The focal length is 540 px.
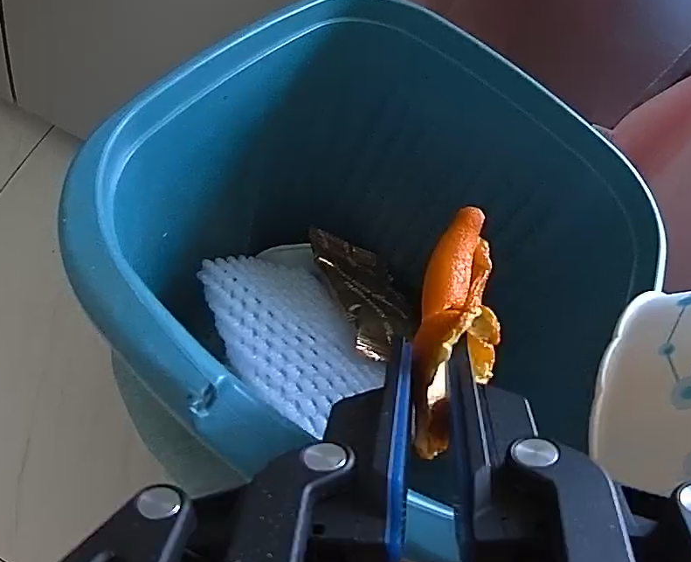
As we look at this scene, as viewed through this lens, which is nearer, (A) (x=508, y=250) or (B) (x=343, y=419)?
(B) (x=343, y=419)

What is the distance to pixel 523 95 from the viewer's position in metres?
0.225

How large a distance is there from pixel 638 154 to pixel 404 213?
252 millimetres

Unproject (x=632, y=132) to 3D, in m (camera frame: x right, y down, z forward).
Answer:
(0.255, -0.129, 0.415)

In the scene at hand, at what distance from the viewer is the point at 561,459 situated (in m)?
0.077

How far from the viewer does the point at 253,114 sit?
220 millimetres

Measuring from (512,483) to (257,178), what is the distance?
22.0 cm

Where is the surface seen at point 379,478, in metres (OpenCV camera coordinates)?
(0.005, 0.031, 0.081)

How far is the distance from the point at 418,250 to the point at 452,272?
159 millimetres

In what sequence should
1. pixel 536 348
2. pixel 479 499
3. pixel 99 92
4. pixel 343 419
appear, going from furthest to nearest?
1. pixel 99 92
2. pixel 536 348
3. pixel 343 419
4. pixel 479 499

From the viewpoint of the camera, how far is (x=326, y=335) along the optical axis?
9.59 inches

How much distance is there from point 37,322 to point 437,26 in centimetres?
76.0

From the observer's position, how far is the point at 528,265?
0.270 m

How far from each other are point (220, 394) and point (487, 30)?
1.890ft

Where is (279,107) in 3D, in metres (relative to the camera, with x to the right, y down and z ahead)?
(-0.032, -0.078, 0.235)

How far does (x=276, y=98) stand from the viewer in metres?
0.226

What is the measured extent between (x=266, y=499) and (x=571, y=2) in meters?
0.596

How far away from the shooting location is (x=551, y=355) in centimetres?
24.3

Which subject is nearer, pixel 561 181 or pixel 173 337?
pixel 173 337

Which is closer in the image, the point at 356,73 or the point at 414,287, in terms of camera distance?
the point at 356,73

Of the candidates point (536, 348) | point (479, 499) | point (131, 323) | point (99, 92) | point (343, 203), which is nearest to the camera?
point (479, 499)

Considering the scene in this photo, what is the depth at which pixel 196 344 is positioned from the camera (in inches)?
5.01

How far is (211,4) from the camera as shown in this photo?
0.543 m
